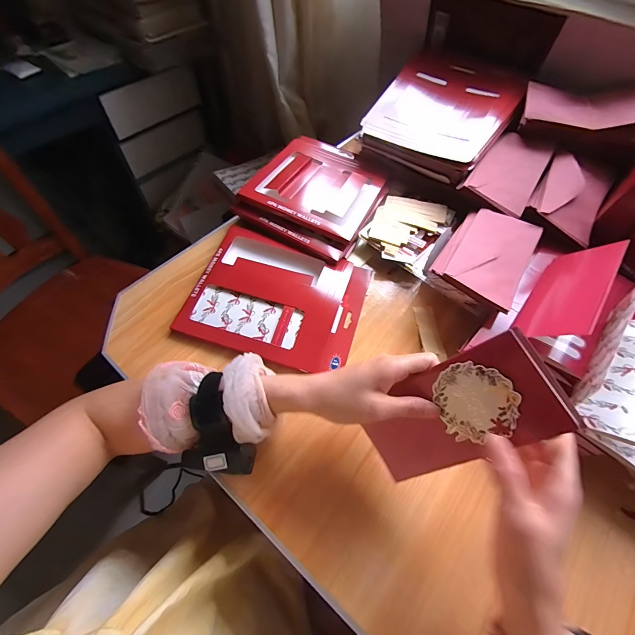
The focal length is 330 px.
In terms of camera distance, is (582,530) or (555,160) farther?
(555,160)

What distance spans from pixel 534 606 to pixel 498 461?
0.302 feet

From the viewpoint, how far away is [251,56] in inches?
40.18

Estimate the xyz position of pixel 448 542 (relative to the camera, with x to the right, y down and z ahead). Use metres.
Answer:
(0.137, 0.235, 0.342)

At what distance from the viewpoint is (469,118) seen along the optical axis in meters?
0.563

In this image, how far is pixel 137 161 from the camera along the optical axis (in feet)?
3.413

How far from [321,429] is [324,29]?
90.4 centimetres

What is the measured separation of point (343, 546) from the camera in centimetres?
33.4

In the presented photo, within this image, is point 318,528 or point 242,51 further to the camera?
point 242,51

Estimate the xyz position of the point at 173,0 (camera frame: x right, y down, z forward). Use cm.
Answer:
(-34.7, -76.6, 78.9)

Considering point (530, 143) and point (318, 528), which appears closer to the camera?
point (318, 528)

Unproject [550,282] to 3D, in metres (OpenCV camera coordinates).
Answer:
(0.329, -0.049, 0.461)

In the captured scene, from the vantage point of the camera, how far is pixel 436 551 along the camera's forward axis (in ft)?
1.105

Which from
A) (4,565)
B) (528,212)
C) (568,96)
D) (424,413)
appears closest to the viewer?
(424,413)

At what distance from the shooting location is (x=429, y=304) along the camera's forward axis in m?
0.499

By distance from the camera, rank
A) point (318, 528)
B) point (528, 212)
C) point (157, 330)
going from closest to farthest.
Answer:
1. point (318, 528)
2. point (157, 330)
3. point (528, 212)

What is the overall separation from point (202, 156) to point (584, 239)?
1.048 metres

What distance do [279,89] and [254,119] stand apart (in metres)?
0.373

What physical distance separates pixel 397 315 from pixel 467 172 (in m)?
0.273

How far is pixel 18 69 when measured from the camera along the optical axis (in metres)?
0.747

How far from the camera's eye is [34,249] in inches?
30.28

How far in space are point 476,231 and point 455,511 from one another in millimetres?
363

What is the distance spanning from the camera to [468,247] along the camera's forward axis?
449 mm
